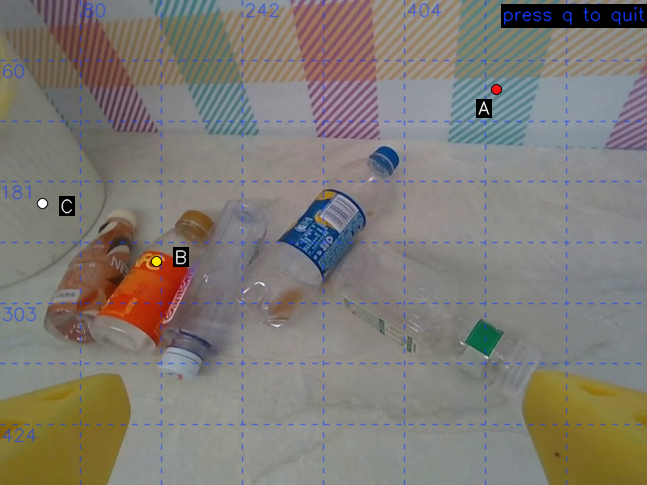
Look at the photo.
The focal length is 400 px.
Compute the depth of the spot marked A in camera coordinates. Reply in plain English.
17.3 in, roughly.
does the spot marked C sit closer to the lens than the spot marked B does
no
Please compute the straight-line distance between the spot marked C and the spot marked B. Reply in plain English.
About 6.9 in.
